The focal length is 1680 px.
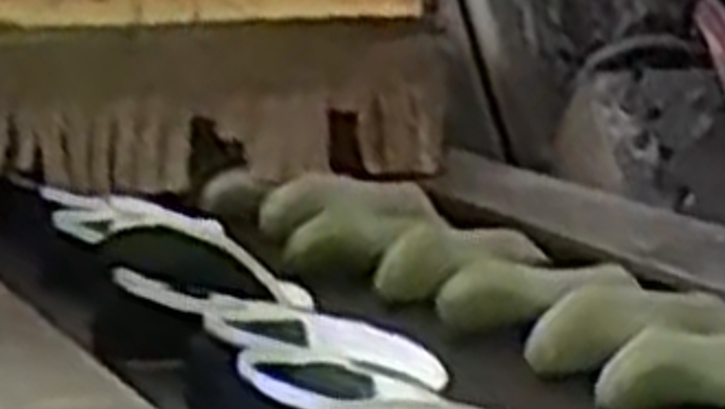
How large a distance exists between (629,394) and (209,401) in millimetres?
365

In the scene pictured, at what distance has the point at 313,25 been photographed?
2.602 metres

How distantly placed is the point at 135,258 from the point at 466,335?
0.429m

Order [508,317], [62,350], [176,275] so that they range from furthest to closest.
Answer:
[176,275]
[508,317]
[62,350]

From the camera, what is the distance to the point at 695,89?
2694mm

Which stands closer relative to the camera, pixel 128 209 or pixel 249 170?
pixel 128 209

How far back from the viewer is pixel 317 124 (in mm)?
2561

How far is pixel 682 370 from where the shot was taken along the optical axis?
1.486 metres

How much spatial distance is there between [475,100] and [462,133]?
102mm

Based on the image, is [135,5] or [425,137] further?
[425,137]

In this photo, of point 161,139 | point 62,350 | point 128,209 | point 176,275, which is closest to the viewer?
point 62,350

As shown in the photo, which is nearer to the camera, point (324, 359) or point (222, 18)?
point (324, 359)

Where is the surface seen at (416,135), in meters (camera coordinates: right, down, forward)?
(0.086, -0.110, 2.685)

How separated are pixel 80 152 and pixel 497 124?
71.3cm

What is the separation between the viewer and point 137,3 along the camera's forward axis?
7.871 ft

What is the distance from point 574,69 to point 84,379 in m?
1.546

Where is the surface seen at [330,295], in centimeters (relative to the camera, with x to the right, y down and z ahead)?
(-3.4, 9.9, 184.4)

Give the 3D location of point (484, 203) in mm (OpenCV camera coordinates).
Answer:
(159, -1, 2205)

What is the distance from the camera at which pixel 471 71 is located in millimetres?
2801

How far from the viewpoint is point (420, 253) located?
197.5 cm

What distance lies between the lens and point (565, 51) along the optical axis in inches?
114.00

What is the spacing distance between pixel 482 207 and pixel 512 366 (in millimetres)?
570

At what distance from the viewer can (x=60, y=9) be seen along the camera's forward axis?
2455 mm
